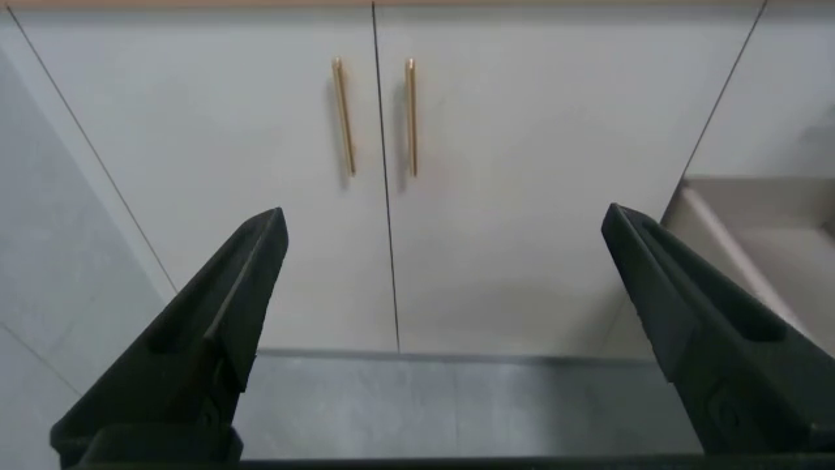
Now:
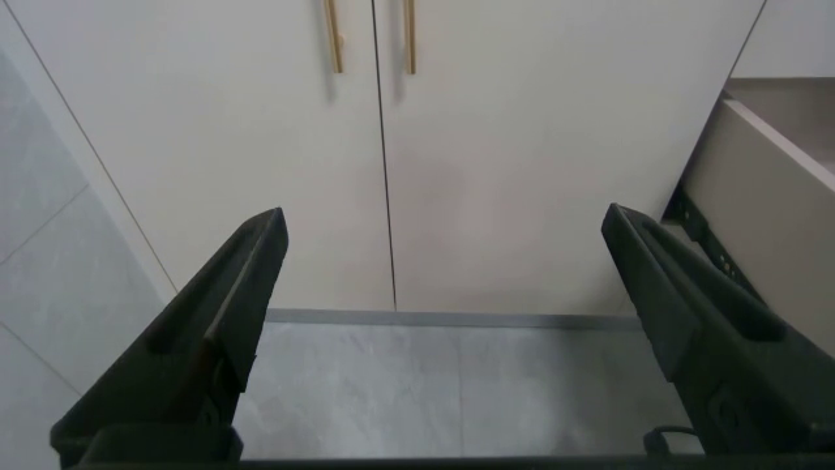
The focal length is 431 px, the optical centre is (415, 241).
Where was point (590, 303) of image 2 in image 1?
[573, 347]
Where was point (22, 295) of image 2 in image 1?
[78, 357]
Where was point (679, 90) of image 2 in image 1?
[641, 184]
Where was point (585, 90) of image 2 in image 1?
[561, 184]
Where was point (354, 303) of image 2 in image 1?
[361, 346]
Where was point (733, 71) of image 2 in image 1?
[686, 170]
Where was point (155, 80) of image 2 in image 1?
[192, 174]
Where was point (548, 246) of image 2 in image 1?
[534, 301]
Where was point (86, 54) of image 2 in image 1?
[135, 155]
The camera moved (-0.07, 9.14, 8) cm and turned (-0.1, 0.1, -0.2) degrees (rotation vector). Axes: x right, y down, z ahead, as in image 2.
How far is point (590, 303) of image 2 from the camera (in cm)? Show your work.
Match in image 1: (573, 347)
Lens distortion: small
With the camera's turn undone = (573, 347) rotated by (0.1, -0.1, 0.2) degrees = (572, 347)
Disparity in y = 347 - 303 = 44 px
Pixels from centre = 347 - 241 = 106 px
Depth = (focal length · move down - pixels from centre · move ahead) / disparity = (431 · 9.14 - 106 · 8) / 44 = (3939.34 - 848) / 44 = 3091.34 / 44 = 70.3 cm
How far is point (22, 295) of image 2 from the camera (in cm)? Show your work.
Match in image 1: (78, 357)
Lens distortion: small
With the camera's turn undone = (78, 357) rotated by (0.1, -0.1, 0.2) degrees = (77, 355)
Disparity in y = 355 - 295 = 60 px
Pixels from centre = 355 - 241 = 114 px
Depth = (focal length · move down - pixels from centre · move ahead) / disparity = (431 · 9.14 - 114 · 8) / 60 = (3939.34 - 912) / 60 = 3027.34 / 60 = 50.5 cm
